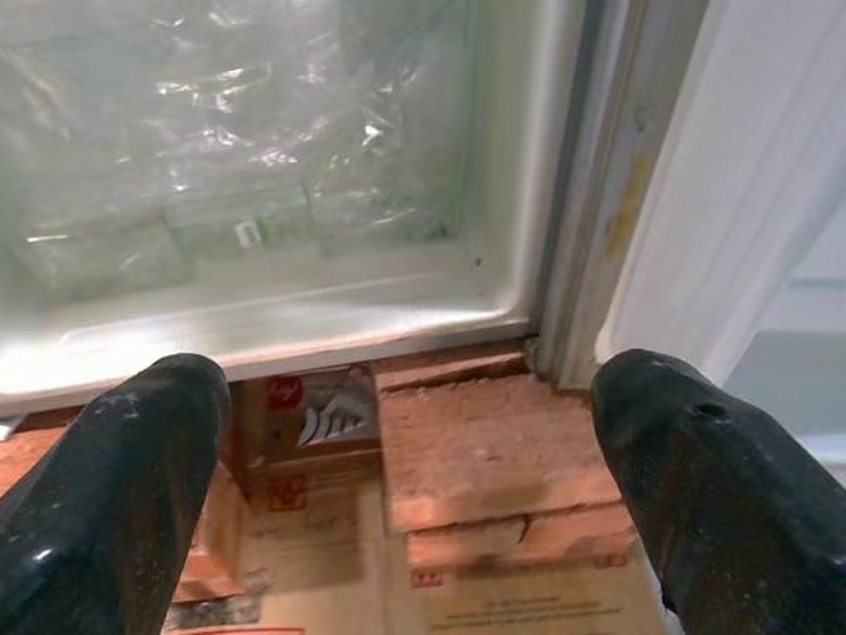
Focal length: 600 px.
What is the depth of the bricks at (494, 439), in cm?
43.9
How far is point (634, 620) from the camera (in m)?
0.524
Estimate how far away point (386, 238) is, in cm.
48.1
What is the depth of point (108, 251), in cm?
46.9
